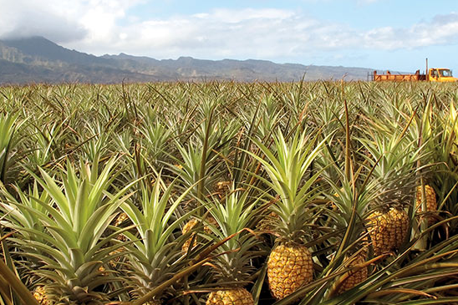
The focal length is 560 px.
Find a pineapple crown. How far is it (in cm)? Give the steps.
Pixel: (70, 228)
Opposite edges: (62, 298), (81, 166)
Size in the image = √((81 - 62)² + (298 - 166)²) = 133 px
Real size ≈ 20.3 cm
Depth = focal length × real size / size in the image = 560 × 20.3 / 133 = 85.5 cm
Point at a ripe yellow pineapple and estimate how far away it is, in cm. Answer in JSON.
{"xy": [65, 273], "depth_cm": 82.4}
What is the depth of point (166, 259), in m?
0.94
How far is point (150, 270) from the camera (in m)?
0.94
